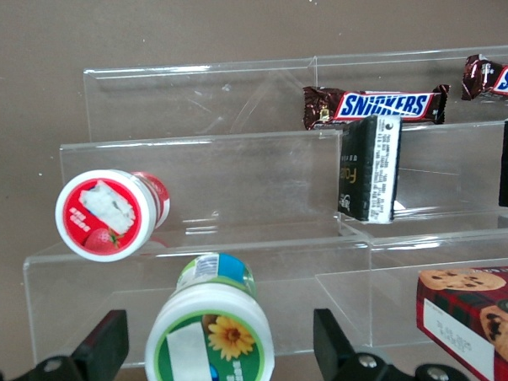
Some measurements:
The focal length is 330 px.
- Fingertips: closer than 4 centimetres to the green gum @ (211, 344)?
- Yes.
